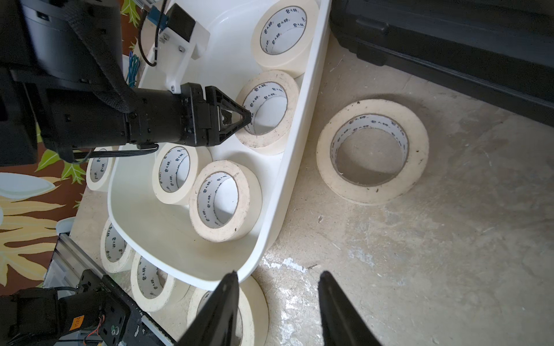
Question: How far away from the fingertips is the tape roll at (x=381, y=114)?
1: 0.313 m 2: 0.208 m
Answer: 2

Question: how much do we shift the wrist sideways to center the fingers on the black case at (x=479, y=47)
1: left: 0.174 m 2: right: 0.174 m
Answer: 2

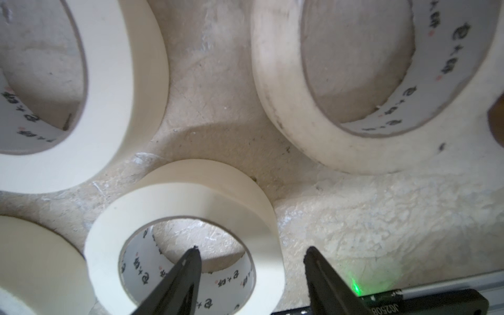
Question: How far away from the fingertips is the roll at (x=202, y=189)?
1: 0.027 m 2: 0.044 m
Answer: 2

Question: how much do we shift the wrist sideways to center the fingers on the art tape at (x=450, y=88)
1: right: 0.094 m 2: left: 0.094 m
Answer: 1

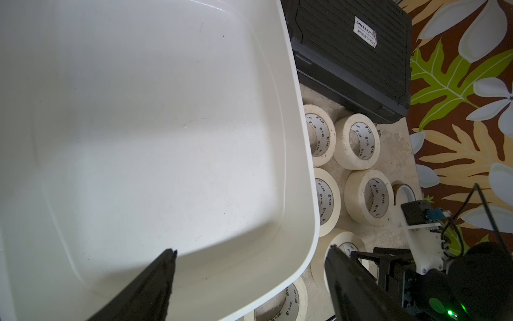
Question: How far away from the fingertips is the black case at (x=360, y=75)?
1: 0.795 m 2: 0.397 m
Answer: 2

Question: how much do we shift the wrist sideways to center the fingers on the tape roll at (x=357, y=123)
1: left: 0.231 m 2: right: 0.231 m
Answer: 2

